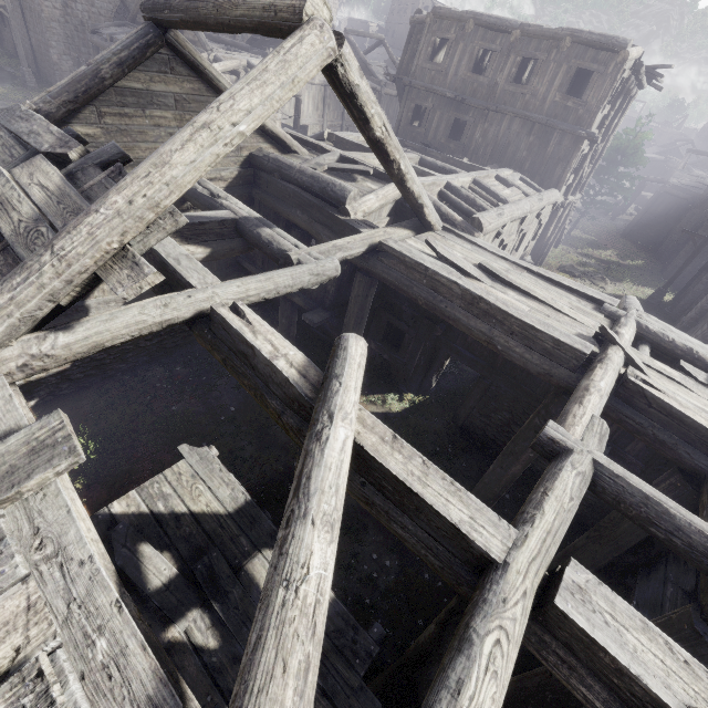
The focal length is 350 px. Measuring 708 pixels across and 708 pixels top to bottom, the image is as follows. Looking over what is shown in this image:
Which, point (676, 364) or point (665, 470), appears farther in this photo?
point (665, 470)

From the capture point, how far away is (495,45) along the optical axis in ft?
51.8

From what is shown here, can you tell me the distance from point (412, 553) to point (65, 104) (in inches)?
440

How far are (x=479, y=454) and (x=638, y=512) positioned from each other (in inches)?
287

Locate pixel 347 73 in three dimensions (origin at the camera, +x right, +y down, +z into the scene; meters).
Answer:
(-0.08, -3.57, 4.51)

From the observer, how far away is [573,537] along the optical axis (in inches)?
366

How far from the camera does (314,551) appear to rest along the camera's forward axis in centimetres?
230

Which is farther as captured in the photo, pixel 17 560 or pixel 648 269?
pixel 648 269

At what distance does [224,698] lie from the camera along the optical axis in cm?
411

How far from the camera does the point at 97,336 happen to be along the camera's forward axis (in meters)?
3.86

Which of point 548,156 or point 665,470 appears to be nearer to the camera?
point 665,470

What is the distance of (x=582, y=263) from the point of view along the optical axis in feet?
88.1

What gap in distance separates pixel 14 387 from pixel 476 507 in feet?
15.8

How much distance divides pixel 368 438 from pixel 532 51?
19.4 m

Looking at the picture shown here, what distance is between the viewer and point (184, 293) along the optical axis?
180 inches

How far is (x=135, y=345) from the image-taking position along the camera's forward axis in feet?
33.0

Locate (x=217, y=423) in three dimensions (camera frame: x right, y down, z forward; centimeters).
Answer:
(-372, 188, 965)

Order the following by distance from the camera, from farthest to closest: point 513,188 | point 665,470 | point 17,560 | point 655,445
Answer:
point 513,188
point 665,470
point 655,445
point 17,560

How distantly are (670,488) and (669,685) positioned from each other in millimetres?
3997

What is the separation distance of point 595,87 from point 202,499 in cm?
1985

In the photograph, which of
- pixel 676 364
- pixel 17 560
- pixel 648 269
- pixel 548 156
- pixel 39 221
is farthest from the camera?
pixel 648 269

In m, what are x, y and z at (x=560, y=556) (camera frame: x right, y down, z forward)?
(4.36, 4.29, 7.49)

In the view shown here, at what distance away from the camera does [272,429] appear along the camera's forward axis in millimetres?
9914
